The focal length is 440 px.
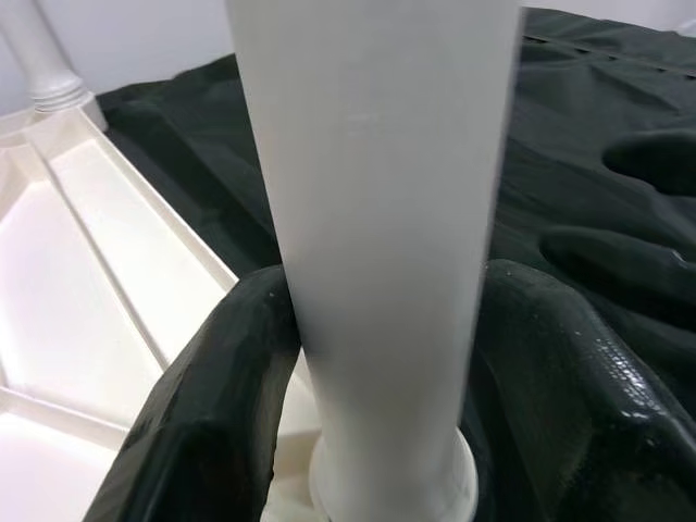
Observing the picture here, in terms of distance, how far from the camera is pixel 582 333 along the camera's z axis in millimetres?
63

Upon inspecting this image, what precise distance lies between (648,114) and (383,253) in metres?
0.451

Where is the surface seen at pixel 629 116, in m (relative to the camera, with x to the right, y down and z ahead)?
(0.253, -0.131, 0.400)

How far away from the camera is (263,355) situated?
0.068 metres

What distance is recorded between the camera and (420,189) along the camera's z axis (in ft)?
0.206

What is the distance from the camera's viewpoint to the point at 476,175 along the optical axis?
66mm

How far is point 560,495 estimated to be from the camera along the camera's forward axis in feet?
0.203

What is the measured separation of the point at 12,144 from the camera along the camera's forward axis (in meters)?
0.374

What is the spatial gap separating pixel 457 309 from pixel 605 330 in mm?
23

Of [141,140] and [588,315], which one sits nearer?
[588,315]

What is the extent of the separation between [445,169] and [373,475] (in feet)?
0.227

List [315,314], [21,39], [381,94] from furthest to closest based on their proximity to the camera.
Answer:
[21,39]
[315,314]
[381,94]

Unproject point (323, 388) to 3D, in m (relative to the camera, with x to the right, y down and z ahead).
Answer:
(-0.006, 0.027, 0.092)

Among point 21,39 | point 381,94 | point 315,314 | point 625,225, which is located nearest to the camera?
point 381,94

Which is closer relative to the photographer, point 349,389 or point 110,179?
point 349,389

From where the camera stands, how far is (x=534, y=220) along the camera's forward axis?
0.924 ft

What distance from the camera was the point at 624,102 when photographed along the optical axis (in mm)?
429

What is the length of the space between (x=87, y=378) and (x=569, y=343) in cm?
21.7

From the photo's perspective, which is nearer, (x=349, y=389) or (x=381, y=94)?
(x=381, y=94)

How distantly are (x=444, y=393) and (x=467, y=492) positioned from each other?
1.65 inches

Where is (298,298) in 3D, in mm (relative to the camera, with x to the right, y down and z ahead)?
(-10, 7, 80)

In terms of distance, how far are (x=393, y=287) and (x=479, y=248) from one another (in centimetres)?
1.7

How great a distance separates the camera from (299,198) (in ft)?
0.223
